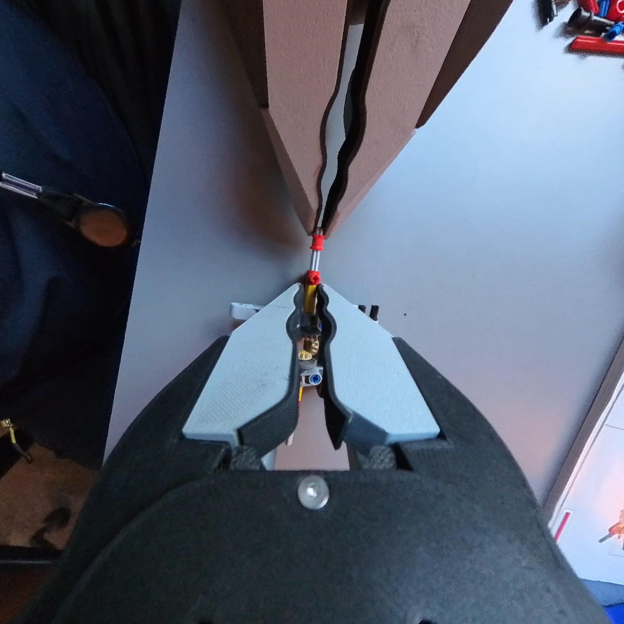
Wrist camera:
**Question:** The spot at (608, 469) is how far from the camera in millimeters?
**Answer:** 199

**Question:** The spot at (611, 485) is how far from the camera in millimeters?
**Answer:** 202

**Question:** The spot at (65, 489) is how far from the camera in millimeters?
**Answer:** 904

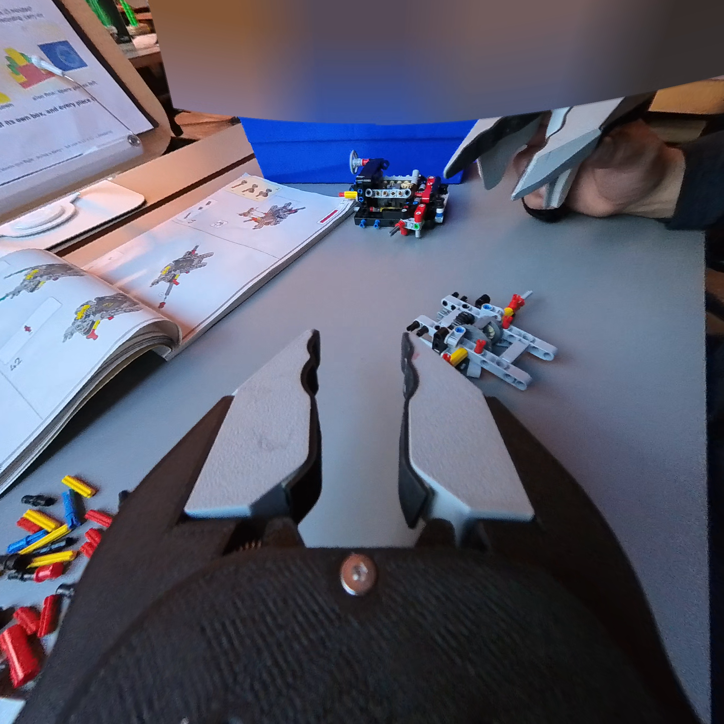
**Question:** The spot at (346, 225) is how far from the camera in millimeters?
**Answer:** 343

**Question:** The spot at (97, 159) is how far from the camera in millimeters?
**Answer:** 327

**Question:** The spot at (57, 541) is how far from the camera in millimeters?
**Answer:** 161

